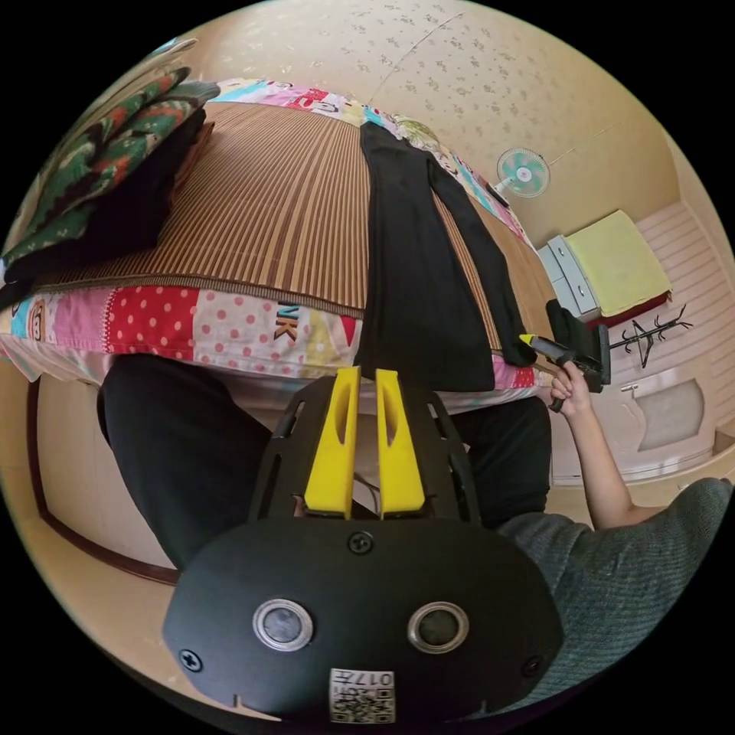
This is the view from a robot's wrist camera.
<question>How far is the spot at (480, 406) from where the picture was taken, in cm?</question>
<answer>About 55.9 cm.</answer>
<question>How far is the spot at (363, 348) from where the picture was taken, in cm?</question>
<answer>About 27.5 cm.</answer>
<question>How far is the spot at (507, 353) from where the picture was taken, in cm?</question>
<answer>About 44.4 cm.</answer>
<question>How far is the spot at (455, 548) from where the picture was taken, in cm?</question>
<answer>About 4.4 cm.</answer>
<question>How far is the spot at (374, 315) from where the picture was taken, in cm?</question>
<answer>About 29.2 cm.</answer>
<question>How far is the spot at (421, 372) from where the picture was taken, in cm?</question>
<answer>About 32.3 cm.</answer>
